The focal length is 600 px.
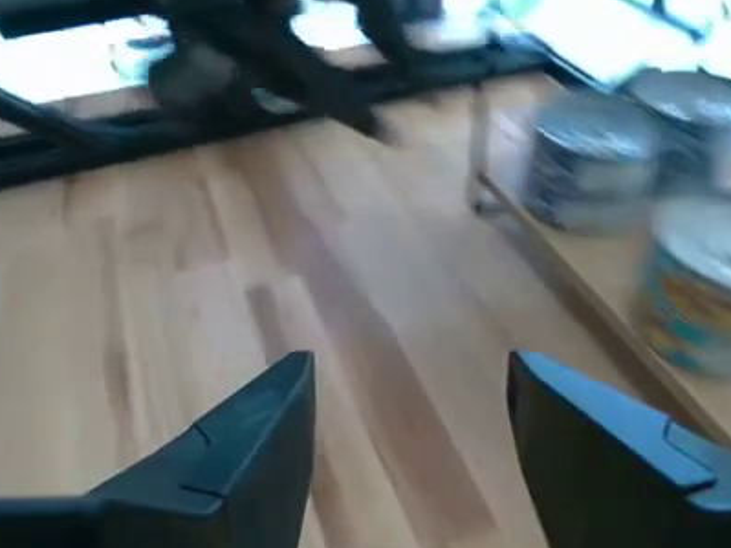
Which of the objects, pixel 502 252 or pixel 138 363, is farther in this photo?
pixel 502 252

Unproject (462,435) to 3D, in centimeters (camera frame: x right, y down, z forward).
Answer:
(5.7, 9.4, 34.9)

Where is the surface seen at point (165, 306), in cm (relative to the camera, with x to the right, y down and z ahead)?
(-14.6, 2.4, 43.4)

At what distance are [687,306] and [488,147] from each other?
31.5 centimetres

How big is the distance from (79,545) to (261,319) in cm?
39.1

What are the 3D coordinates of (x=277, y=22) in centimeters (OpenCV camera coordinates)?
(-3.9, -11.2, 26.4)

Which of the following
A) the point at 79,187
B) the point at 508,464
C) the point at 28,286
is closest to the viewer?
the point at 508,464

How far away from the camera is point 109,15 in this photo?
2.702 feet

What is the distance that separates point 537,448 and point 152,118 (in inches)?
23.48

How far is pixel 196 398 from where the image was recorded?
1.221 ft

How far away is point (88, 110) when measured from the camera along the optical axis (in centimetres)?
64.2

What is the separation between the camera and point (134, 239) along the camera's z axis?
49.4 cm

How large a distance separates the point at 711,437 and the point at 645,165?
0.166 metres

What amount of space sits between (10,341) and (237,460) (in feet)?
1.373

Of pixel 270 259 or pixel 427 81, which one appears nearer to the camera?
pixel 270 259

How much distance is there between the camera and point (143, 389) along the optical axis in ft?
1.245

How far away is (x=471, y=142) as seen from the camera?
0.589 m

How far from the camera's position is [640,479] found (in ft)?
0.215

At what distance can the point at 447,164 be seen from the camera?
0.562 meters

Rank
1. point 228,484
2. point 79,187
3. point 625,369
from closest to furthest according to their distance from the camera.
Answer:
1. point 228,484
2. point 625,369
3. point 79,187

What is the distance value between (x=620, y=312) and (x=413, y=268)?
0.511 feet

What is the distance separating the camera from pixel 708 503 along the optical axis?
0.186 ft

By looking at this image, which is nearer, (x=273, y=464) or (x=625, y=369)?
(x=273, y=464)
